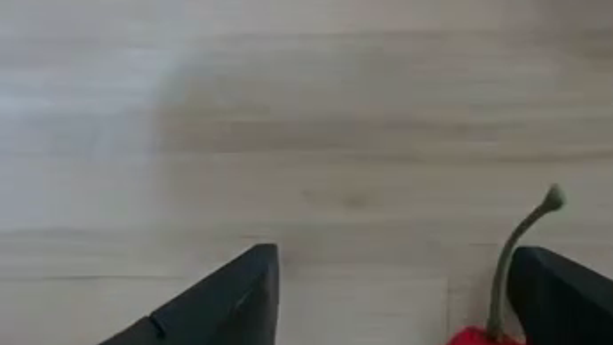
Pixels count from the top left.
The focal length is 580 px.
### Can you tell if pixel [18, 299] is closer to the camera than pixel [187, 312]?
nope

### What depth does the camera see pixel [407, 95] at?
0.096 meters

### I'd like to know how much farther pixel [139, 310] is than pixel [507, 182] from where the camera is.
0.022 meters

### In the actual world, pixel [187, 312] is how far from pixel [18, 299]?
0.064 meters

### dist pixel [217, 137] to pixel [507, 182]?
0.051 meters

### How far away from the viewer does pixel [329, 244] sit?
0.107 meters

